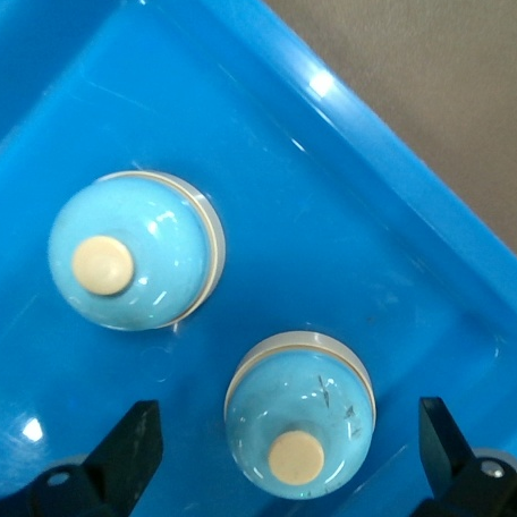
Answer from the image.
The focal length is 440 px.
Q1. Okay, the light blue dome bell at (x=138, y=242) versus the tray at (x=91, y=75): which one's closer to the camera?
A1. The light blue dome bell.

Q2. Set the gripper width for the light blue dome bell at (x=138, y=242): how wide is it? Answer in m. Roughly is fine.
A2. Approximately 0.06 m.

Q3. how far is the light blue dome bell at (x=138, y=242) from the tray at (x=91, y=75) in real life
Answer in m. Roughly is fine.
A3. Approximately 0.08 m.

